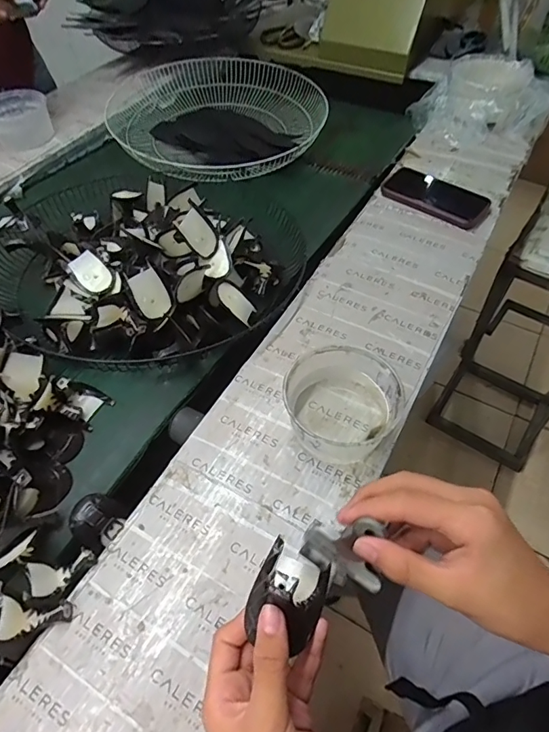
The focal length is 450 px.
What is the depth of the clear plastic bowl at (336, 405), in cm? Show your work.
Opposite edges: (283, 403), (404, 403)
Physical size ≈ 12.7 cm
Size in pixels = 404 - 283 = 121 px
Distance = focal length * physical size / size in pixels = 450 * 12.7 / 121 = 47.2 cm
